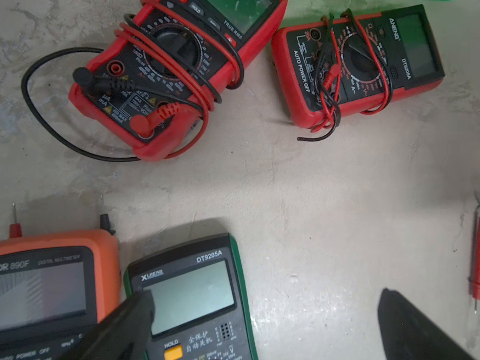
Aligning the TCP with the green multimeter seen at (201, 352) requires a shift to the left.
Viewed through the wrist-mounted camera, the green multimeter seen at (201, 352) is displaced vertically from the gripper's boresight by 11cm down.
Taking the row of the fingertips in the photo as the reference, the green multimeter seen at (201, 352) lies below it.
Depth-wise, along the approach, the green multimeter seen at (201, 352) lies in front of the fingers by 4cm.
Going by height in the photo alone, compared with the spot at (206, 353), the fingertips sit higher.
